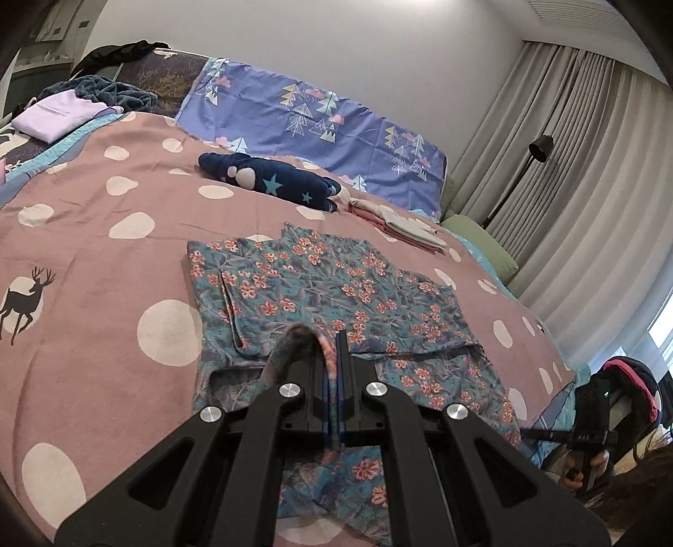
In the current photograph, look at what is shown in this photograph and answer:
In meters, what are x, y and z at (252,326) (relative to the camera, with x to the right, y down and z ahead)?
(-0.077, 0.049, 0.228)

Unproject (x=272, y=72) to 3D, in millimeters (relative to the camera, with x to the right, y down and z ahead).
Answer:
(-302, -967, 945)

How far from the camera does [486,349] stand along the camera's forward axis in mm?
406

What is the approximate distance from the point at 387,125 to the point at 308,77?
1.673ft

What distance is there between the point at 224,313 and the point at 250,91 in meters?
1.168

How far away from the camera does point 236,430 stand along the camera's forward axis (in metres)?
0.061

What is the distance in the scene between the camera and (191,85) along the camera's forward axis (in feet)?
2.649

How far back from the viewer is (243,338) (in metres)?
0.209

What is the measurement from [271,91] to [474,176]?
1.426 meters

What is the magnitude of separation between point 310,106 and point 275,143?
0.883ft

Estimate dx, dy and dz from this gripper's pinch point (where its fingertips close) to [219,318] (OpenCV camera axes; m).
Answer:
(-0.104, 0.006, 0.084)

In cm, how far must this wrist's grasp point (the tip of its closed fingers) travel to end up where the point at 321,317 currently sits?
15.5

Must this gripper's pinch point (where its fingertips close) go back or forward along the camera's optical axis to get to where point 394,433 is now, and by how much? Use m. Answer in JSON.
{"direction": "back", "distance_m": 0.074}

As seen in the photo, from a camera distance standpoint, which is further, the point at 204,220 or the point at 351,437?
the point at 204,220

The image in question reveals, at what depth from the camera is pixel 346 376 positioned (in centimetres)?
8.7

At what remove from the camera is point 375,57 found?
43.41 inches

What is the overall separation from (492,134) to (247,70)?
165.0 cm

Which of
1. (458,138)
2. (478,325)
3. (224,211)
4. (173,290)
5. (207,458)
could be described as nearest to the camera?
(207,458)

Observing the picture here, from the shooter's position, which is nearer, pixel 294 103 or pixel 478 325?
pixel 478 325

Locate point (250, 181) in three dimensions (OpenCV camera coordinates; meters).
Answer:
(-0.210, -0.229, 0.594)

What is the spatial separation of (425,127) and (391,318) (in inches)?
63.37

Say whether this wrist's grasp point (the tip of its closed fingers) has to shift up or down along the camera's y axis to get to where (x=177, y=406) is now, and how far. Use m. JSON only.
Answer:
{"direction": "down", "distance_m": 0.064}

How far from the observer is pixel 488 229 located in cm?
140.8

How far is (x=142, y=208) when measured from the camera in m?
0.304

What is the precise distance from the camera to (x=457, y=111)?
1.421 m

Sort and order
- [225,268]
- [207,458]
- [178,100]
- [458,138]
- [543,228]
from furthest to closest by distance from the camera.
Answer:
[458,138], [543,228], [178,100], [225,268], [207,458]

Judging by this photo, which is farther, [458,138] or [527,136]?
[458,138]
